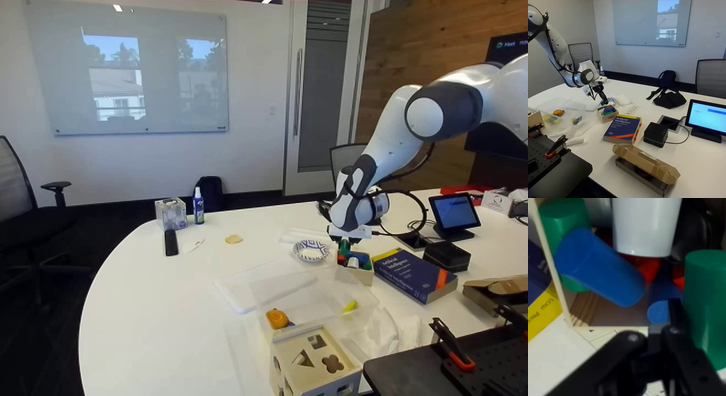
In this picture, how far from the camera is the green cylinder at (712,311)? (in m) approximately 0.141 m
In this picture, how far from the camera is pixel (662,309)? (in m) approximately 0.213 m
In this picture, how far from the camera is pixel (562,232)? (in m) approximately 0.173 m
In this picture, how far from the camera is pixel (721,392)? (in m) approximately 0.080 m
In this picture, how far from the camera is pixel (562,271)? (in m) approximately 0.164 m
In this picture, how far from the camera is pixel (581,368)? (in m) approximately 0.103 m
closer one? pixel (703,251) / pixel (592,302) pixel (703,251)
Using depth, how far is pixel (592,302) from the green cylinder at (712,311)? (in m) approximately 0.128 m
